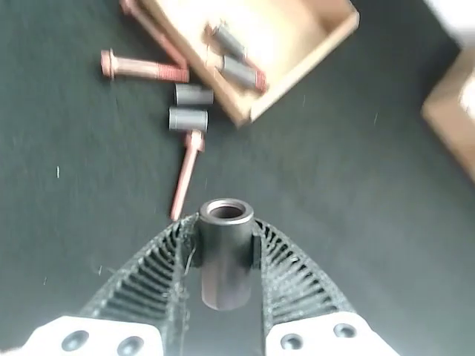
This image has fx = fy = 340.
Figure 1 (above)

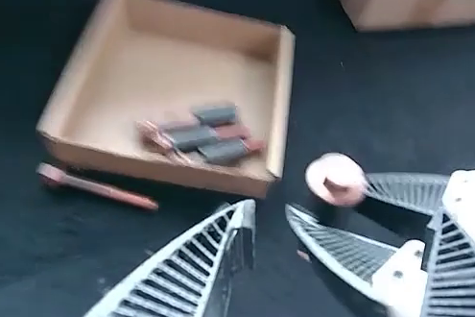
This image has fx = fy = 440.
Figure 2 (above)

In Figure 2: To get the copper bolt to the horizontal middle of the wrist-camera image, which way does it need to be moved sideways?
right

